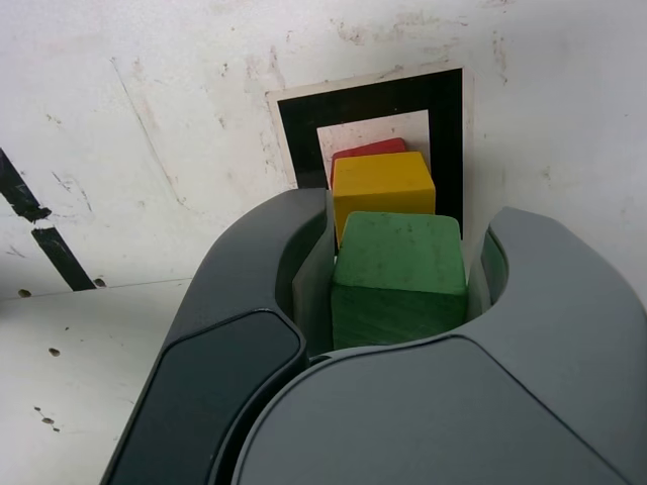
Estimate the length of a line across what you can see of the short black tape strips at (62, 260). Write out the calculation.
Actual size ≈ 5.4 cm
Opposite edges: (41, 229), (83, 289)
Size in the image = sqrt((83 - 41)^2 + (289 - 229)^2) = 73 px
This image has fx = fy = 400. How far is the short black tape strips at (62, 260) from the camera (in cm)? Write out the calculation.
Depth = focal length * actual size / size in the image = 400 * 5.4 / 73 = 29.6 cm
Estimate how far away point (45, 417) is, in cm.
40.1
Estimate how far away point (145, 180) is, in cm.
24.4
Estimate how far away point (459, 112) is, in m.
0.213
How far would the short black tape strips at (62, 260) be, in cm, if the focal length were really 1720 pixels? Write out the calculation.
Depth = focal length * actual size / size in the image = 1720 * 5.4 / 73 = 127.2 cm
